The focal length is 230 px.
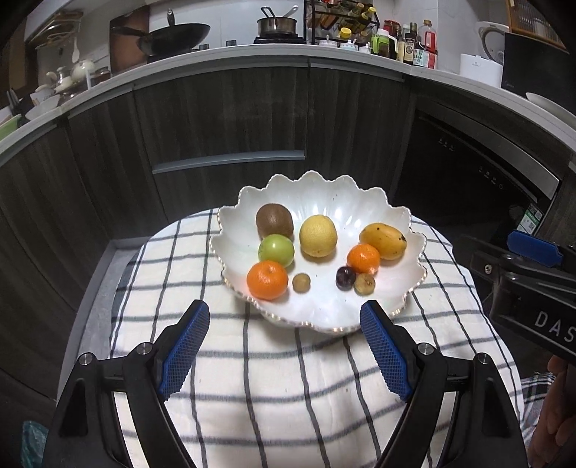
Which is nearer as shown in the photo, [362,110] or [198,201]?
[362,110]

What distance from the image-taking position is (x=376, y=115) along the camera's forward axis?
70.8 centimetres

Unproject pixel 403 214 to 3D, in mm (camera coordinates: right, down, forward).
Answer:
(176, -31, 317)

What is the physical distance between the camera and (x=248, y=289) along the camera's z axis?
25.4 cm

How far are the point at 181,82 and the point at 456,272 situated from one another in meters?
0.871

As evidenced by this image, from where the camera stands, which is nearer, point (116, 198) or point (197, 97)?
point (197, 97)

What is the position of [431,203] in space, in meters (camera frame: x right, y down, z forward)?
(0.497, -0.110, 0.675)

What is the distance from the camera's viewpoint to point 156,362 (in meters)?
0.058

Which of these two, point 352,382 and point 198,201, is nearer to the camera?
point 352,382

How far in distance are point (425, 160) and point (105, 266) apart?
1458 millimetres

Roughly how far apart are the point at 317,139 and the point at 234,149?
0.297m

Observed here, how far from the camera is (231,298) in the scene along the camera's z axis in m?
0.283

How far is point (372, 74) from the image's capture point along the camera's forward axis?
600mm

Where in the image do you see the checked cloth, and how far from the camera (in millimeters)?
[272, 383], 203 millimeters

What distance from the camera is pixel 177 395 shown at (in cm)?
17.9

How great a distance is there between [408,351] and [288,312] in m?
0.202

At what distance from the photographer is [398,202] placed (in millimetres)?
888

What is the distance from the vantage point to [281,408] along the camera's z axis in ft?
0.596
